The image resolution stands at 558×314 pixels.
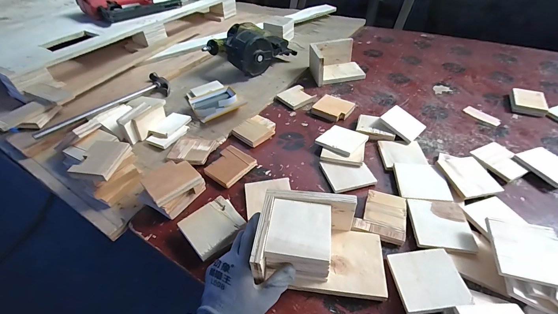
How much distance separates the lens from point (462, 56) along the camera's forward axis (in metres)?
0.921

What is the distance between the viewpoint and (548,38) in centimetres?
152.7

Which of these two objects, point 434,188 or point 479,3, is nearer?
point 434,188

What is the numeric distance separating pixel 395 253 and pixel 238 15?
3.947ft

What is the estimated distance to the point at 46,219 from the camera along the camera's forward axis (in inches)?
47.59

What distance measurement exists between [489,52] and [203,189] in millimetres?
1029

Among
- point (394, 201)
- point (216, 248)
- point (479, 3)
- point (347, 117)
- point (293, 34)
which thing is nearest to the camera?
point (216, 248)

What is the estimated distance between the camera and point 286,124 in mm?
718

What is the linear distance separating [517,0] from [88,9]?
2.130 m

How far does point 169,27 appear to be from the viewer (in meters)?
1.101

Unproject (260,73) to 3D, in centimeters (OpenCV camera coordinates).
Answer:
(-5.9, -26.9, 88.3)

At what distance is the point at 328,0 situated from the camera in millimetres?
2131

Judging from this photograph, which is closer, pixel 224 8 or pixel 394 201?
pixel 394 201

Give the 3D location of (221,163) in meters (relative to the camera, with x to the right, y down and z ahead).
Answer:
(-0.127, 0.014, 0.601)

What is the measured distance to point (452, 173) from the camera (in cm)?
53.4

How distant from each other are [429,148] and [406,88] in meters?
0.253

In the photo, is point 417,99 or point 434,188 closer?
point 434,188

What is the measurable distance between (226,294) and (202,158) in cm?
32.2

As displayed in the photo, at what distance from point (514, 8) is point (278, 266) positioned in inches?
81.18

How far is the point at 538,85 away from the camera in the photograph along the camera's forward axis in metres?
0.766

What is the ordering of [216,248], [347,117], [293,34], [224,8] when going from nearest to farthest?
1. [216,248]
2. [347,117]
3. [293,34]
4. [224,8]

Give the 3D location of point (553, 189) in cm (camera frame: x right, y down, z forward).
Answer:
(52.4, 6.2, 52.3)

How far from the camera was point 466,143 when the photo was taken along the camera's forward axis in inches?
24.61
